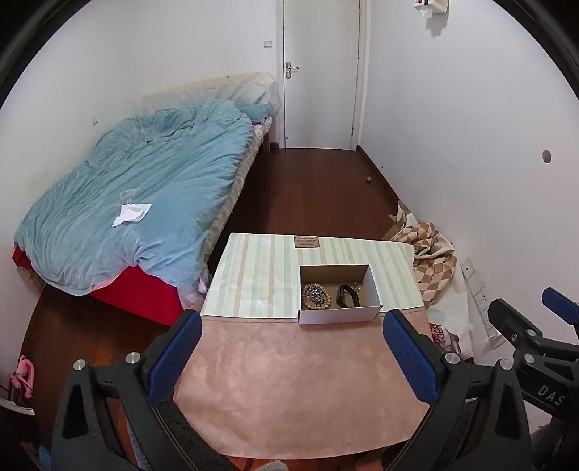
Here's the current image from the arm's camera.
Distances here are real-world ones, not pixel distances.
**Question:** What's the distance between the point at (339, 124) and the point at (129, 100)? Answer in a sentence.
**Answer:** A string stretched from the point at (339, 124) to the point at (129, 100) would measure 8.3ft.

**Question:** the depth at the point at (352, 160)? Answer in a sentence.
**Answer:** Measured from the camera, the point at (352, 160) is 7.4ft away.

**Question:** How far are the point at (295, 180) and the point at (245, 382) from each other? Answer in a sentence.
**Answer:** The distance from the point at (295, 180) to the point at (245, 382) is 5.6ft.

